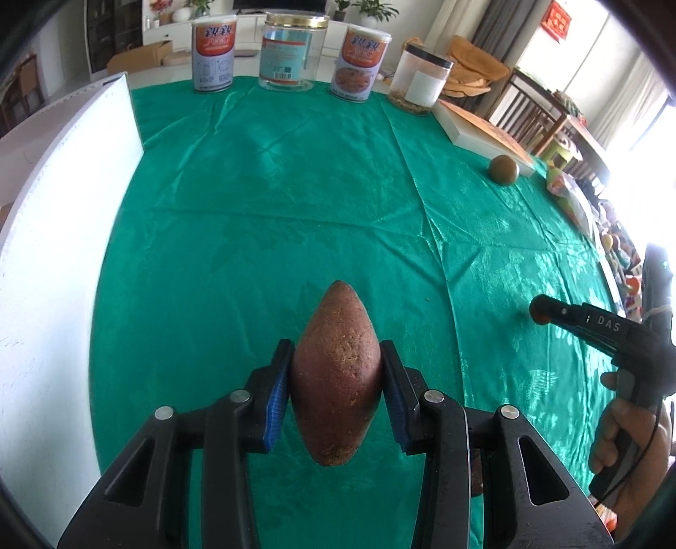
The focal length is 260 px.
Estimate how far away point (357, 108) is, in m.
0.32
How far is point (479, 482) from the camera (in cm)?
10.3
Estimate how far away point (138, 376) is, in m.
0.12
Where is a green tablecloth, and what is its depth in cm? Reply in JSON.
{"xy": [274, 202], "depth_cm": 20.4}
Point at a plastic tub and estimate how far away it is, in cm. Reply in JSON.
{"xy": [422, 78], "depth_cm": 30.2}
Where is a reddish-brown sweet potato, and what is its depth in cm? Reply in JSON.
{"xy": [336, 376], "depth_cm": 9.3}
